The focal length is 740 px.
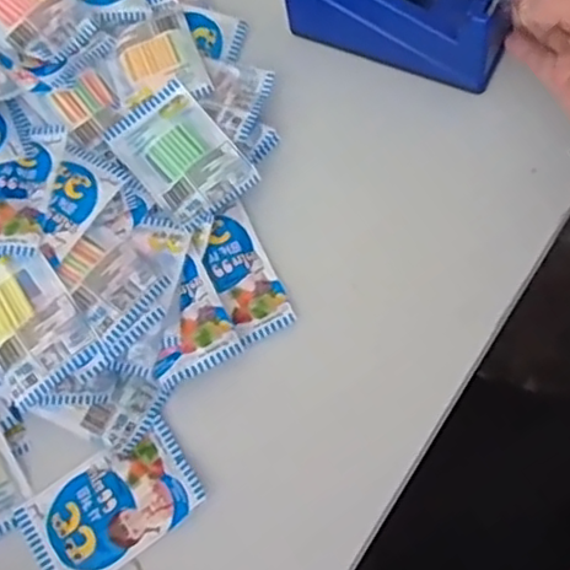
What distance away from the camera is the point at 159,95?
0.508 metres

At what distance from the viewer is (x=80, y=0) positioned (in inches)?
20.67

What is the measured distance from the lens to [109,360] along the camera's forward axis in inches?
17.64

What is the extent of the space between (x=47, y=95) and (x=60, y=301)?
155mm

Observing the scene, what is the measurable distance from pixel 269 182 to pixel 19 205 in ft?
0.529

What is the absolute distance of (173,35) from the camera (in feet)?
1.733

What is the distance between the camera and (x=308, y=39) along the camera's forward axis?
53.1 cm

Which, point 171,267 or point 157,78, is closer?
point 171,267

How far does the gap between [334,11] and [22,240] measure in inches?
10.03

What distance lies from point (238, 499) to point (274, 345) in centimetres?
9.6

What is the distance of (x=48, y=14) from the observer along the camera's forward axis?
0.517 metres

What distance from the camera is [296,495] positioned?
44.7 cm

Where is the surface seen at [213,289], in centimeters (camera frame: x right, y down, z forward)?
(-4.5, 0.2, 46.4)

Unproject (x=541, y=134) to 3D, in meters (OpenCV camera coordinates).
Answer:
(0.168, -0.099, 0.478)

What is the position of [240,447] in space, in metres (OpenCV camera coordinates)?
(-0.027, 0.097, 0.449)

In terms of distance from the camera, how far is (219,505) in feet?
1.427

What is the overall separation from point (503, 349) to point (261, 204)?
0.725 metres

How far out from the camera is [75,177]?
48.0cm

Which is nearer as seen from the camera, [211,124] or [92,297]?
[92,297]

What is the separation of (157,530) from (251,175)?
225 millimetres

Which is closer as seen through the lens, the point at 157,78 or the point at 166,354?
the point at 166,354
